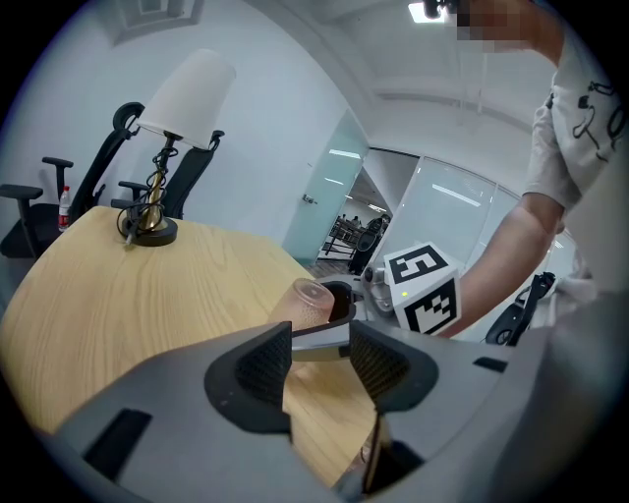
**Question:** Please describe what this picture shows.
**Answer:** The picture shows a wooden table in an office with a lamp and a pinkish cup on it, seen from behind a gripper, with a person's arm at the right and office chairs at the left.

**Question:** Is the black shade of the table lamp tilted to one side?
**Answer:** The lampshade is white, not black.

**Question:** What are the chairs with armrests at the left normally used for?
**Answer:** They are normally used for sitting, typically while working at a desk or table.

**Question:** Camera-to-pink cup near (303,304) range, in centimeters?
**Answer:** 14.9

